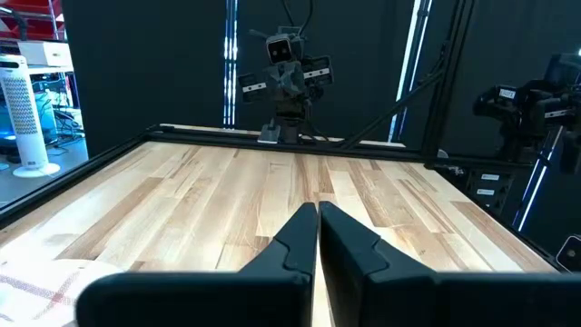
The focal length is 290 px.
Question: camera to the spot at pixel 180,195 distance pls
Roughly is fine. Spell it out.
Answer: five hundred ten millimetres

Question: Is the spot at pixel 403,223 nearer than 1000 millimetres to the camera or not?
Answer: yes

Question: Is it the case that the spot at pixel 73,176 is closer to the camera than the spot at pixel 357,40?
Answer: yes

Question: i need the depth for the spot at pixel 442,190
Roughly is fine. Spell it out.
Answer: six hundred twenty-eight millimetres

